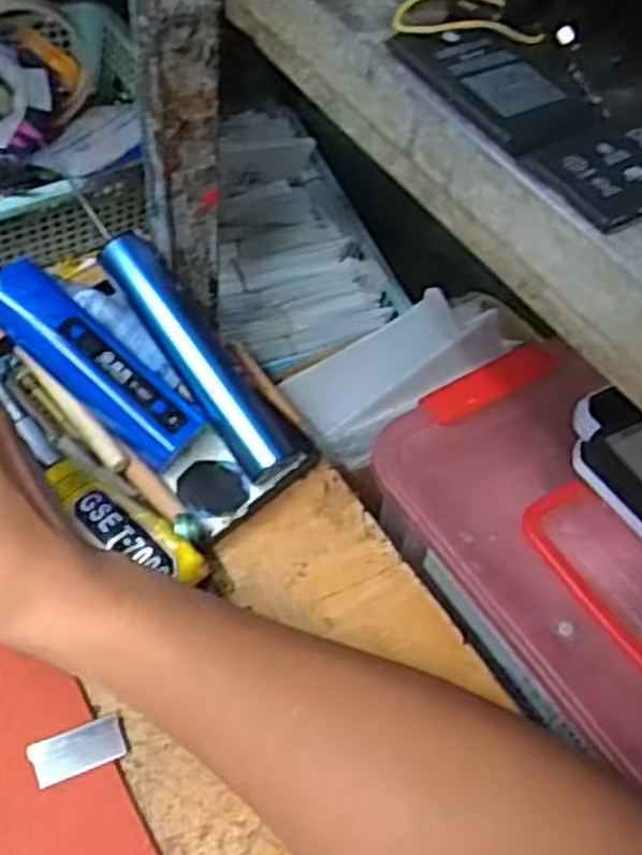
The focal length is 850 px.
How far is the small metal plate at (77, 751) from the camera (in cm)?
36.6
